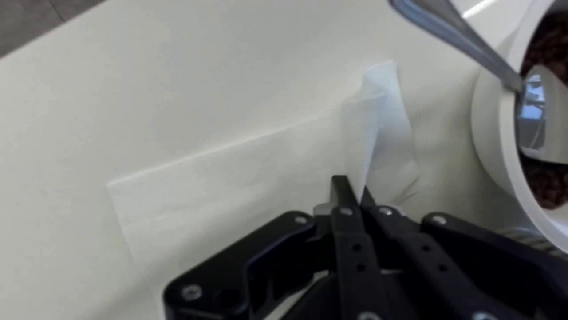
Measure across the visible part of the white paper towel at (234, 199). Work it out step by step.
Physical size: about 17.0 cm
Edge pixels: (129, 246), (409, 123)
Size in the image = sqrt((409 - 129)^2 + (246 - 123)^2) = 306 px
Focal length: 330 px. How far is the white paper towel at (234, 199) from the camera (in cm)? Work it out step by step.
Distance from the camera = focal length * physical size / size in the image = 330 * 17.0 / 306 = 18.3 cm
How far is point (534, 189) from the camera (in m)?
0.197
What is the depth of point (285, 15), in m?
0.174
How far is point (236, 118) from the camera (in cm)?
17.4
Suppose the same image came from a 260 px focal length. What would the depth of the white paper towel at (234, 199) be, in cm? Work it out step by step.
Distance from the camera = focal length * physical size / size in the image = 260 * 17.0 / 306 = 14.4 cm
